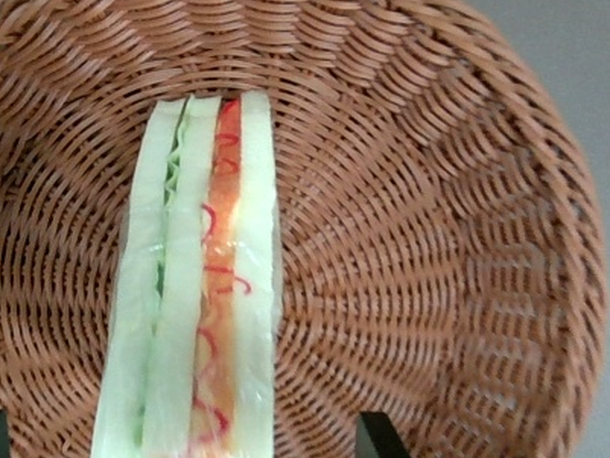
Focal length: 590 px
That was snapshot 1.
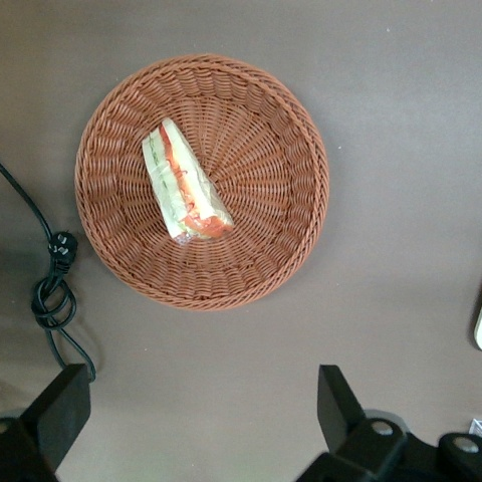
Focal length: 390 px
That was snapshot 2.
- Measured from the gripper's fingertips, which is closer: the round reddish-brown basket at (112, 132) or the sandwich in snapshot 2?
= sandwich
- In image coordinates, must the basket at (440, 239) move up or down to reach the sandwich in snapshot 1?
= down
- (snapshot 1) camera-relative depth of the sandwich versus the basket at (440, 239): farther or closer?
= closer
